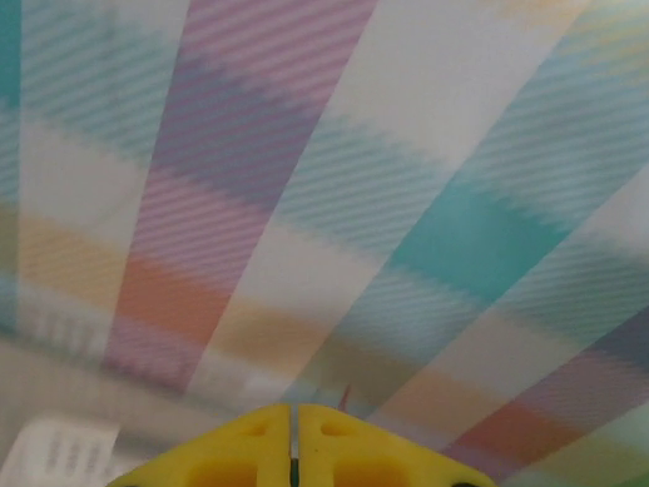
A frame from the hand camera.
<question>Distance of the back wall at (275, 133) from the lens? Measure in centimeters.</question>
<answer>29.4 centimetres</answer>
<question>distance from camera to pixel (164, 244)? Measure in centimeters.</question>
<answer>36.5 centimetres</answer>
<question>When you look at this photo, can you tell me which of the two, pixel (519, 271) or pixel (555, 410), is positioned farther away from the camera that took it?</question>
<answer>pixel (555, 410)</answer>
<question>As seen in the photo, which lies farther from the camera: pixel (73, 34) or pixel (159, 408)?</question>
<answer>pixel (159, 408)</answer>
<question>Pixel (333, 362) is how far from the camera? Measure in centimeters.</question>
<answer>43.6 centimetres</answer>
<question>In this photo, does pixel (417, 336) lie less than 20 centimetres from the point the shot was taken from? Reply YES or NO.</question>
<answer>NO</answer>
